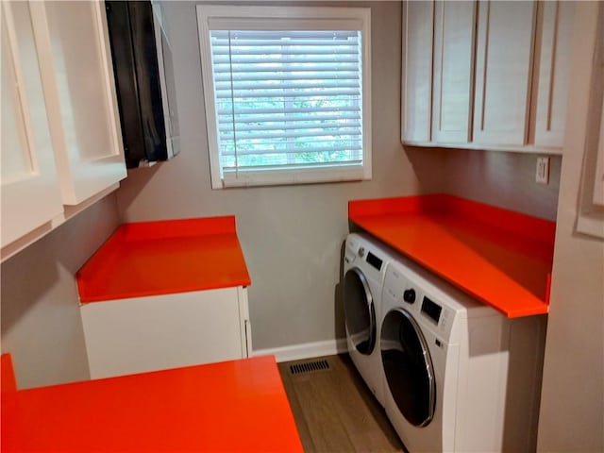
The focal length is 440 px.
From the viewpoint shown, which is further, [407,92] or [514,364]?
[407,92]

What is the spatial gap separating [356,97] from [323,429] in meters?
1.87

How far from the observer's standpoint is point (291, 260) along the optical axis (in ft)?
9.12

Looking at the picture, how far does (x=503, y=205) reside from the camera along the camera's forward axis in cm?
237

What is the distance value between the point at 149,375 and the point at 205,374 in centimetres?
14

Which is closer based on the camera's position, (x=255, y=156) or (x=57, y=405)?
(x=57, y=405)

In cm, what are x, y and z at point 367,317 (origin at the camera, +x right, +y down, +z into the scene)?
(35, 49, 236)

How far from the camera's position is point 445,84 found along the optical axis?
217cm

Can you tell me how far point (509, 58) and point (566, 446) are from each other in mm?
1388

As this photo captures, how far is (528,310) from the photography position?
1391 millimetres

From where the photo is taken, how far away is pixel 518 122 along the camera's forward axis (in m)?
1.68

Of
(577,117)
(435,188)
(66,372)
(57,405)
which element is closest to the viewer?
(57,405)

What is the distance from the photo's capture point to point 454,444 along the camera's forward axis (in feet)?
5.52

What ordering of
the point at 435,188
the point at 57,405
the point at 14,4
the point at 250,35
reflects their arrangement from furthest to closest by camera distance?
the point at 435,188
the point at 250,35
the point at 57,405
the point at 14,4

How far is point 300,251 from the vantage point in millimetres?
2783

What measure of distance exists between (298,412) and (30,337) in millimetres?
1546

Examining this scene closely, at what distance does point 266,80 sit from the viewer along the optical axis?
8.21ft

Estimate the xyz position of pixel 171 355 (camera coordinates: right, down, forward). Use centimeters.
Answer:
(-53, 52, 178)

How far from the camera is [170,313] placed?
1760mm

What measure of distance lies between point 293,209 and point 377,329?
0.90 m

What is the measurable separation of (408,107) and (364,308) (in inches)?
47.6

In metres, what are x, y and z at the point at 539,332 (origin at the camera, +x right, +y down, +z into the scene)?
(0.88, 0.39, 1.63)

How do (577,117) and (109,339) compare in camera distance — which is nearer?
(577,117)
